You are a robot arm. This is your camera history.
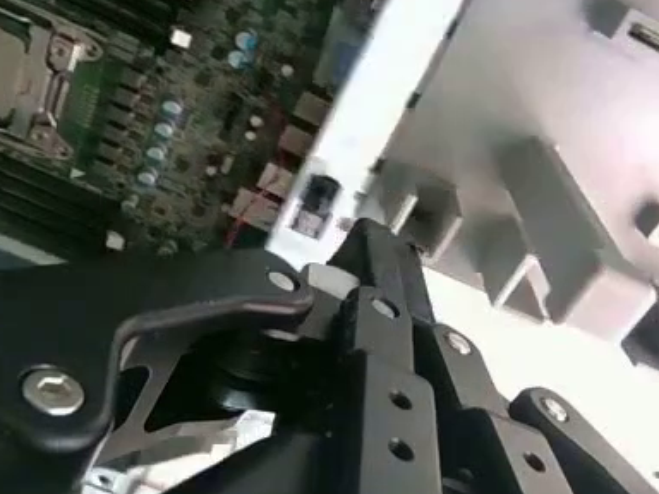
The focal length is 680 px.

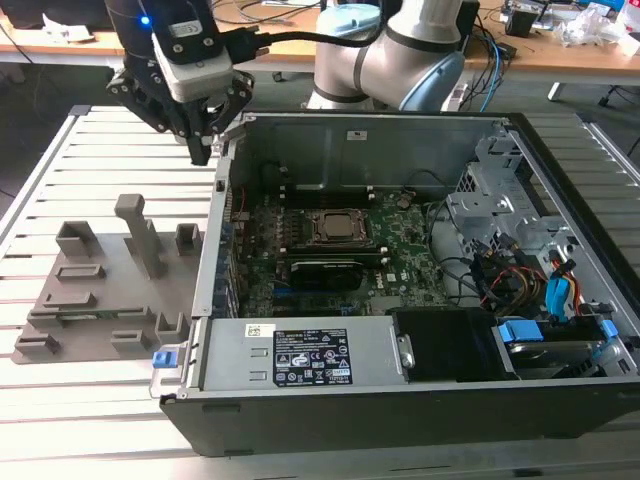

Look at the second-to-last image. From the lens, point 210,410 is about 4 inches away.
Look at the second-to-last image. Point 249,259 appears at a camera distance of 5 inches.
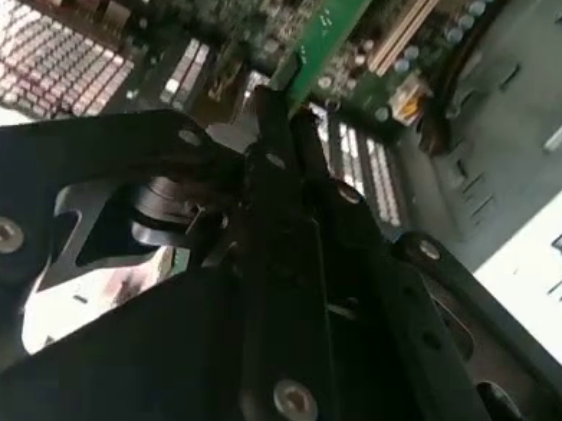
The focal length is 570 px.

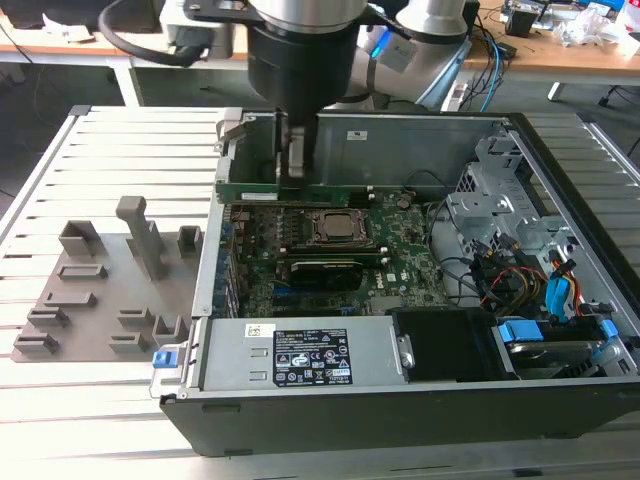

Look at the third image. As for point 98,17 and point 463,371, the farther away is point 98,17.
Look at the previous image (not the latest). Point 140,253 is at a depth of 4 inches.
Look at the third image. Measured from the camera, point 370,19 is 13 inches away.
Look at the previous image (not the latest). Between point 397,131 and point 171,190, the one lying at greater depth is point 397,131.
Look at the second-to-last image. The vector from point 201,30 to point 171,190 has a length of 10 inches.
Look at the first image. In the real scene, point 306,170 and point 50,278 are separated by 4 inches, point to point.
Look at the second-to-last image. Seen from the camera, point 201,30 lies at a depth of 13 inches.
